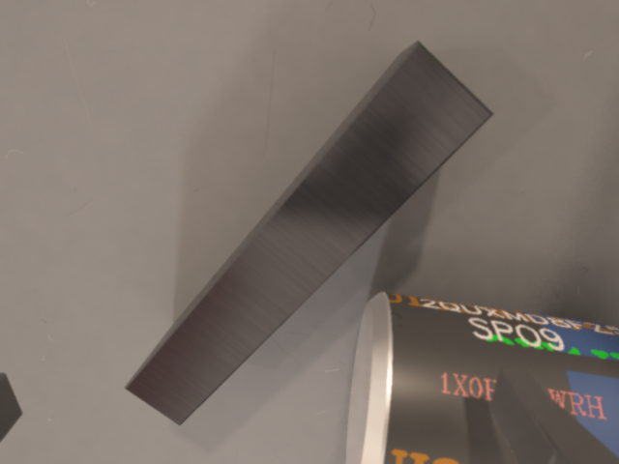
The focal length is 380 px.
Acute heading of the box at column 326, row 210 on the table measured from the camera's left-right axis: 50°
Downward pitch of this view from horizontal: 68°
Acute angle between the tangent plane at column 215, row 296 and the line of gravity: 90°
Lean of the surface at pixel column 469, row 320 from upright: 1°
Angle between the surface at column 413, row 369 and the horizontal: 57°
